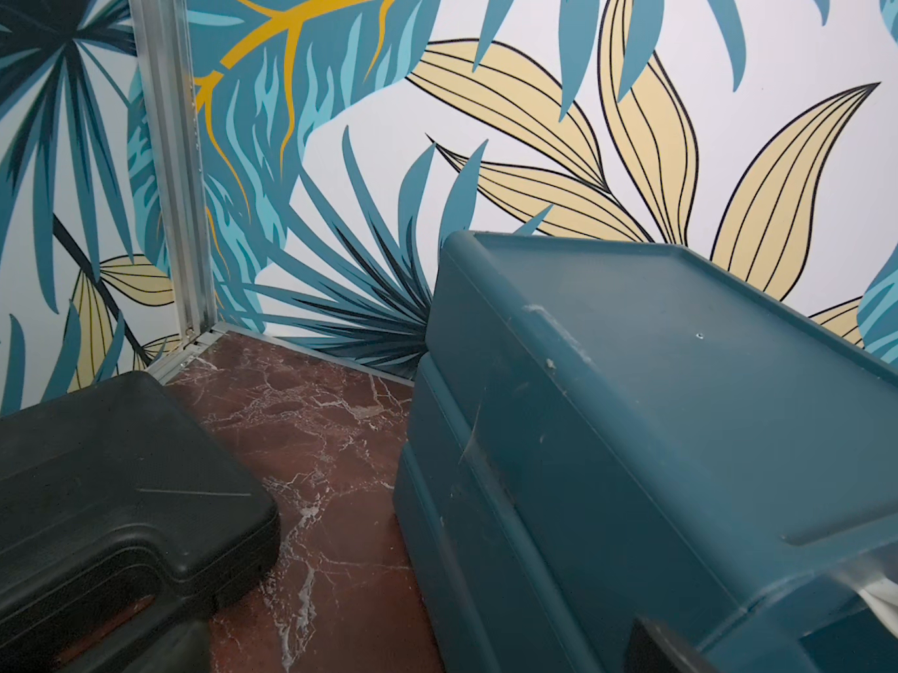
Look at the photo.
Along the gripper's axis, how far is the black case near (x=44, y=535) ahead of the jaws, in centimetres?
about 12.0 centimetres

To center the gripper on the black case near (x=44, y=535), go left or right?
left

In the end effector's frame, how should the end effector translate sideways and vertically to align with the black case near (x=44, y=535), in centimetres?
left: 20.5 centimetres, down: 8.8 centimetres

